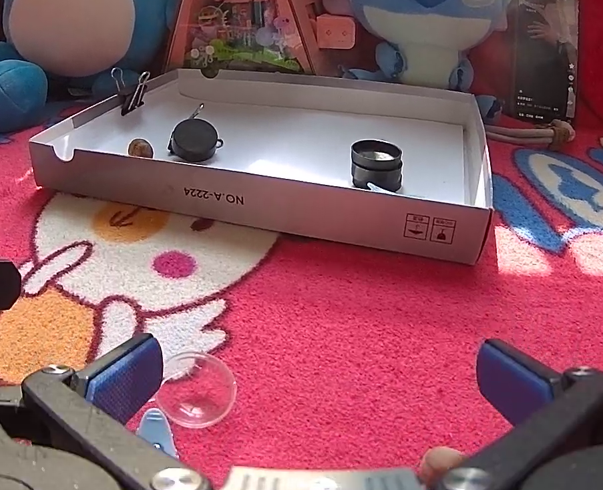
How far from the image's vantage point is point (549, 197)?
0.322 metres

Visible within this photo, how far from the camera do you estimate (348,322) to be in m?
0.223

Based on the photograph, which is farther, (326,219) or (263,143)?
(263,143)

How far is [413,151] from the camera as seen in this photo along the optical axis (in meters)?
0.382

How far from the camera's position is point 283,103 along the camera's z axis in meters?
0.471

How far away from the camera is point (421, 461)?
162mm

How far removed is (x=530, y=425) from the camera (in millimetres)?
69

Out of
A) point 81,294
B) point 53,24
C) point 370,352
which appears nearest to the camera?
point 370,352

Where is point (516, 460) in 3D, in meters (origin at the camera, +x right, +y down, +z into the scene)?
(0.029, 0.031, 0.060)

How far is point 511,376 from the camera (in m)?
0.104

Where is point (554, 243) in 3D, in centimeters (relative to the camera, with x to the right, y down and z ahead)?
(15.4, 0.1, 27.6)

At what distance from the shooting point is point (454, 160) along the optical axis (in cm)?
37.0

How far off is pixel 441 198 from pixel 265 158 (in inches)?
5.13

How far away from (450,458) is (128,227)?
0.218m

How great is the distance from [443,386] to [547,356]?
54mm

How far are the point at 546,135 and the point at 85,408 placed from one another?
0.435 m

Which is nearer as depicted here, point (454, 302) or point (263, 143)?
point (454, 302)

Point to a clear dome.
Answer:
(199, 389)
